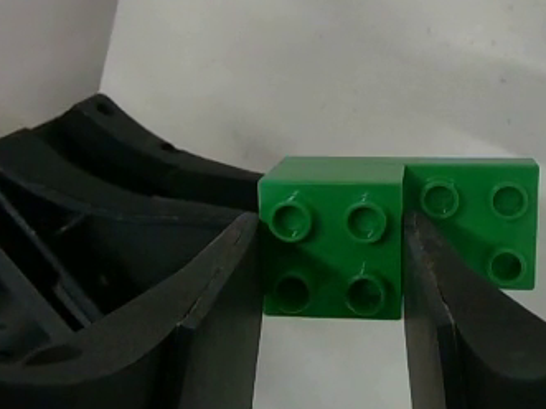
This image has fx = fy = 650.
extra camera distance the surface at 348,53 compared to the surface at 426,307 ... 11.7 inches.
distance from the surface at 149,357 to the surface at 426,307 ... 1.5 inches.
camera depth of the surface at 35,360 ... 3.0 inches.
